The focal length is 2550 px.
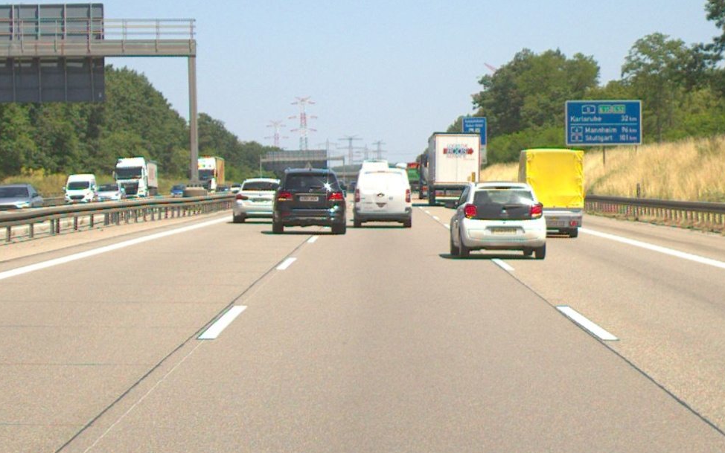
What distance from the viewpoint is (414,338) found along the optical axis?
23009 mm

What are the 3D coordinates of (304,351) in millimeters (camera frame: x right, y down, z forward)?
(-493, 1046, 21481)

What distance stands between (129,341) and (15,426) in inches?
297

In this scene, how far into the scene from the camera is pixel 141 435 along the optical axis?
14.6 meters

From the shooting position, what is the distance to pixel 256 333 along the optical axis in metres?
23.7

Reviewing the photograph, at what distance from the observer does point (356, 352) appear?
69.7ft

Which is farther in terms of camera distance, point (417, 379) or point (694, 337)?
point (694, 337)

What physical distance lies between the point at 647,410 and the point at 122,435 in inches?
143

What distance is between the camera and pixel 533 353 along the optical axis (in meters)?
21.3

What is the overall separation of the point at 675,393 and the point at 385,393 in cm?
200

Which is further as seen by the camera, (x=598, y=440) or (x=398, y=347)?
(x=398, y=347)

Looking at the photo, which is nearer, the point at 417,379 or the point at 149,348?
the point at 417,379

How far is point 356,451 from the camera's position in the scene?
13806mm

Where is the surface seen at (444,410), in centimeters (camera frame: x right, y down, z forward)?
(52, 116, 1606)

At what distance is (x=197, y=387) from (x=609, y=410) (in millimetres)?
3169

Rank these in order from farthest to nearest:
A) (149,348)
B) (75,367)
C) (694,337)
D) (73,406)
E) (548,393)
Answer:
(694,337) → (149,348) → (75,367) → (548,393) → (73,406)

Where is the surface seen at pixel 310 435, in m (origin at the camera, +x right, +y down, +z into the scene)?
(-0.30, 1.20, 14.71)

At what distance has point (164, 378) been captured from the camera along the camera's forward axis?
1854cm

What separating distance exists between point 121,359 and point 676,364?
439cm

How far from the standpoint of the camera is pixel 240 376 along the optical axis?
18858mm

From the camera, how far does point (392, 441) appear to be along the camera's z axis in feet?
47.1

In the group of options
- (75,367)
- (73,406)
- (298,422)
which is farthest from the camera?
(75,367)

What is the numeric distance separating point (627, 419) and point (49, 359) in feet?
20.1
